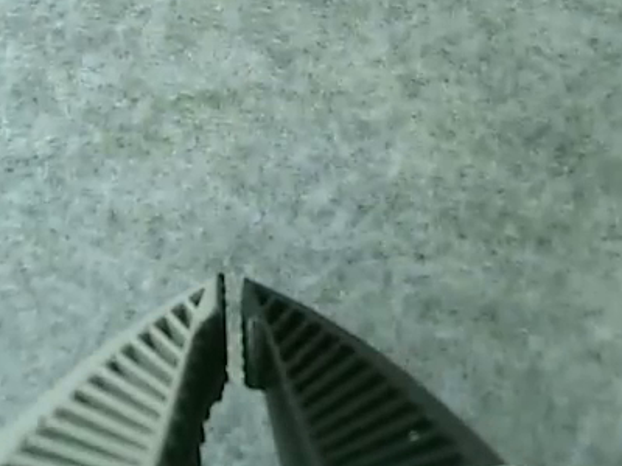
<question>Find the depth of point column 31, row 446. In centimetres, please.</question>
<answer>8.5 cm</answer>
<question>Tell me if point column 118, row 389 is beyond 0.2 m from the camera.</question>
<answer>no</answer>
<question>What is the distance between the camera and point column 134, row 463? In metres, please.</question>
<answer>0.082 m</answer>
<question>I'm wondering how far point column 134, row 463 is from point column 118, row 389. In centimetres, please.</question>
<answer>1.3 cm</answer>
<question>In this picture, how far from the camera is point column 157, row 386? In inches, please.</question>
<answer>3.7 in</answer>
